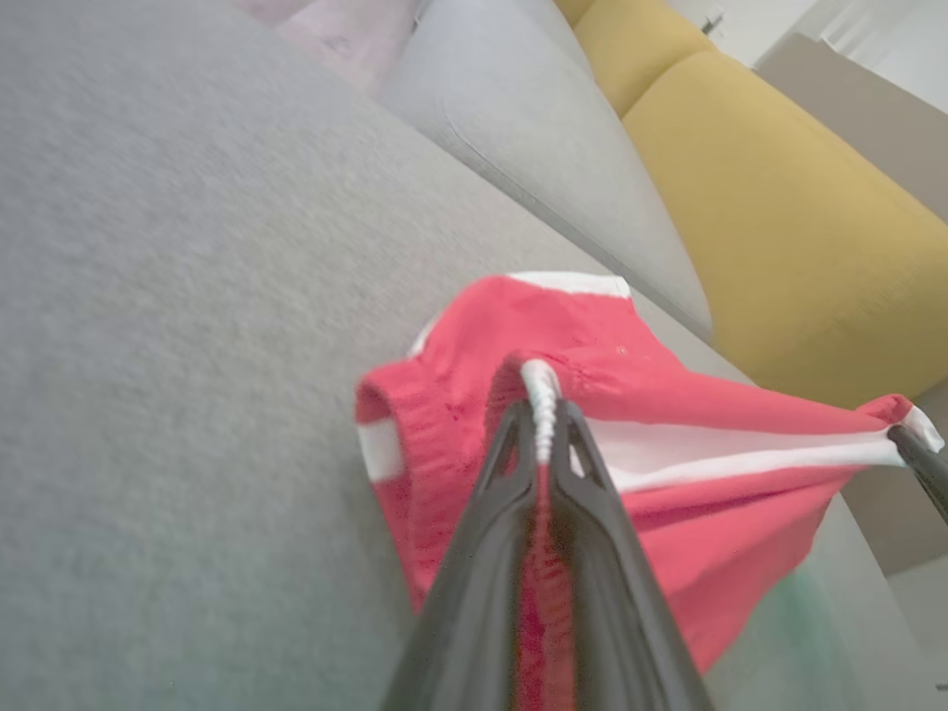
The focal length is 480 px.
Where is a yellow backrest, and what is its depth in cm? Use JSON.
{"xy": [840, 277], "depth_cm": 71.6}
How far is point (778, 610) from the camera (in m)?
0.295
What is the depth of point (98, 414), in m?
0.119
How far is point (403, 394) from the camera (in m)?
0.140
